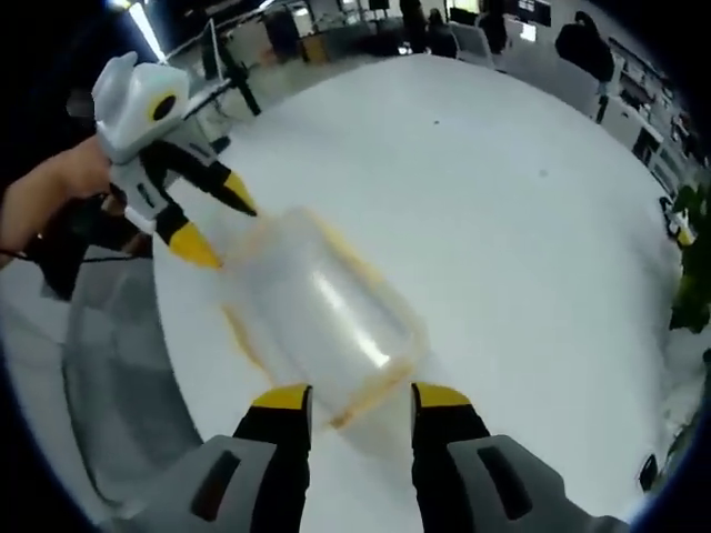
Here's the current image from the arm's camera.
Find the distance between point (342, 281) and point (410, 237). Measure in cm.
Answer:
Close to 8.9 centimeters.
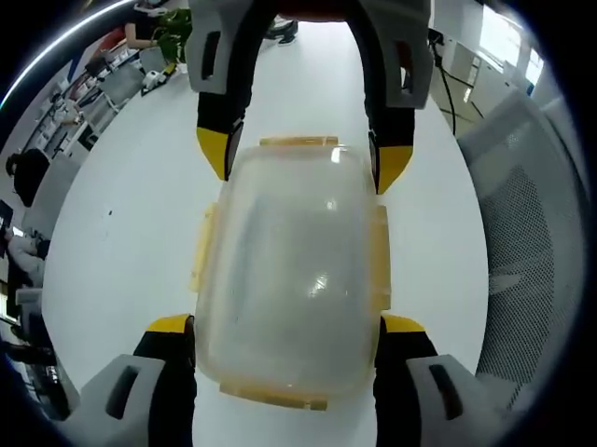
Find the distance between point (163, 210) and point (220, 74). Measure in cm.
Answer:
Close to 21.8 centimeters.
